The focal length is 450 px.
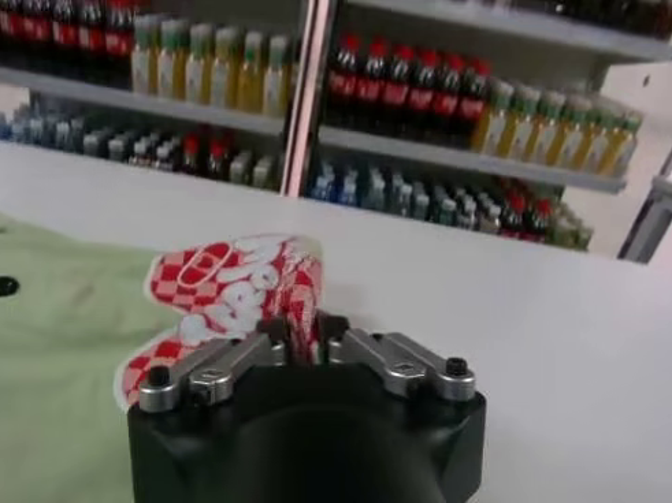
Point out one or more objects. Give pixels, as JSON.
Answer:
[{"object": "red-checked fabric", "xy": [223, 283]}]

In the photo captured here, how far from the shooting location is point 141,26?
1137 millimetres

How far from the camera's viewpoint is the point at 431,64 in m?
1.202

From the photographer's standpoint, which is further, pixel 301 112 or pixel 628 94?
pixel 628 94

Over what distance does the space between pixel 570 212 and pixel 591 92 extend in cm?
37.2

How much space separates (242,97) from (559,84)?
101.0 cm

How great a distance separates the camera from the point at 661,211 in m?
1.117

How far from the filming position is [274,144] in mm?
1426

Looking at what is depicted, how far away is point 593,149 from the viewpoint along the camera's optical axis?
125.9 centimetres

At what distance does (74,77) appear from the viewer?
115.0 centimetres

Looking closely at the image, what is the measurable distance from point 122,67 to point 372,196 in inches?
30.47

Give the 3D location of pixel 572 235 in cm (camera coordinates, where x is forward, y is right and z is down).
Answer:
(132.4, 67.7, -4.5)

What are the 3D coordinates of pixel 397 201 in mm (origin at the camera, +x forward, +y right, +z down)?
(1309, 175, -144)

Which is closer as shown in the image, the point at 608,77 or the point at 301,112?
the point at 301,112

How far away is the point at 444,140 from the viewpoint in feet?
4.190

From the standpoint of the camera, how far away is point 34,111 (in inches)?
52.28

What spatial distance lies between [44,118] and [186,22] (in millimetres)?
506
